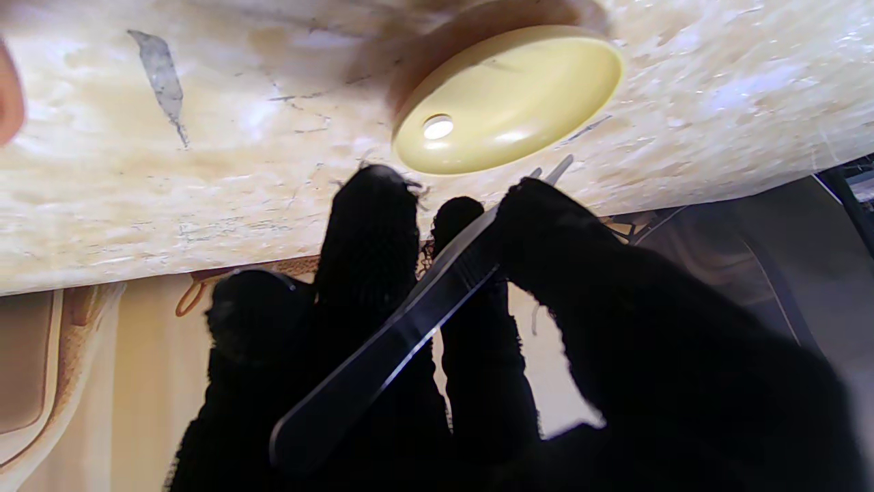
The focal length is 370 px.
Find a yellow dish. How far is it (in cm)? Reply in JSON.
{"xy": [520, 89], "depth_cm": 15.8}
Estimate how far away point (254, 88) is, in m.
0.14
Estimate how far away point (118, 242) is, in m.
0.24
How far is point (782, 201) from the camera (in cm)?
65.0
